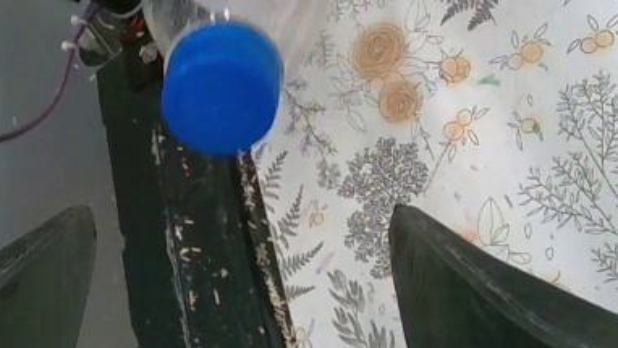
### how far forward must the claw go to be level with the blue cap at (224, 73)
1in

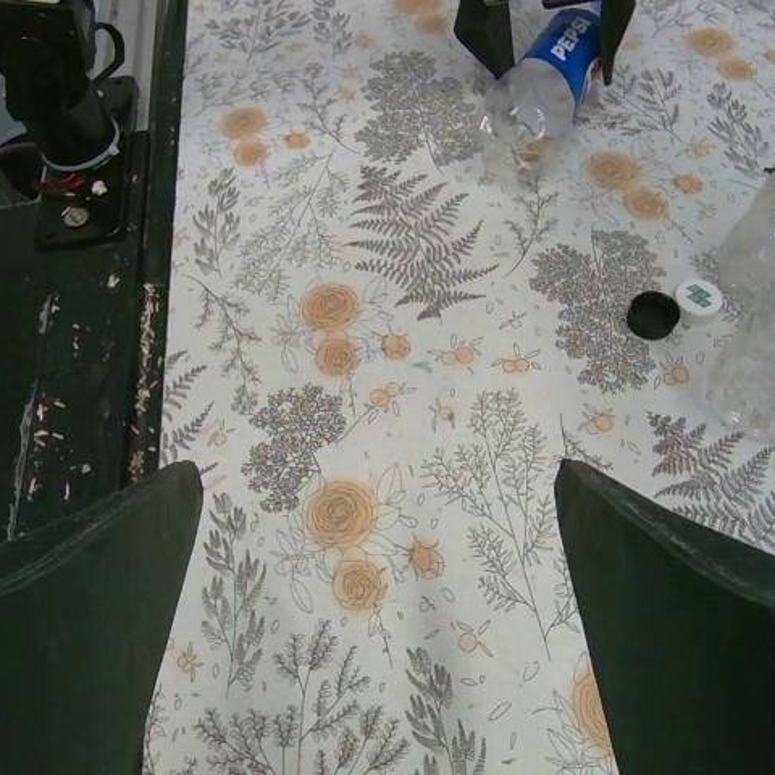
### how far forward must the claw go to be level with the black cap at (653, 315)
9in

